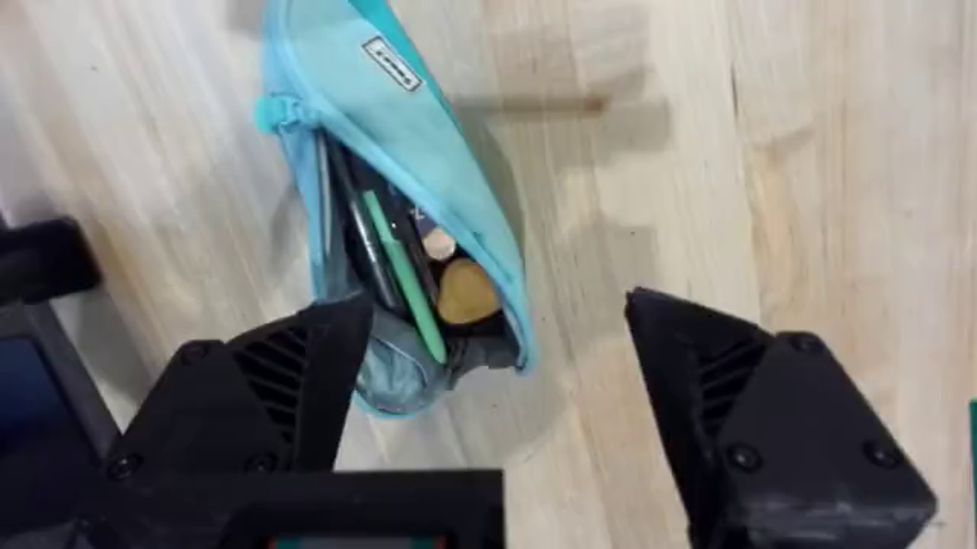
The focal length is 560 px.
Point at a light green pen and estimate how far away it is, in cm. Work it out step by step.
Position in the image: (403, 275)
Endpoints: (371, 191), (443, 364)
Span in the image = sqrt((443 - 371)^2 + (364 - 191)^2) = 187 px
True span ≈ 11.1 cm
Depth = focal length * true span / span in the image = 560 * 11.1 / 187 = 33.2 cm
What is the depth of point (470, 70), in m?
0.325
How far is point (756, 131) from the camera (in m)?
0.342
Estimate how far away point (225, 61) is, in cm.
31.8
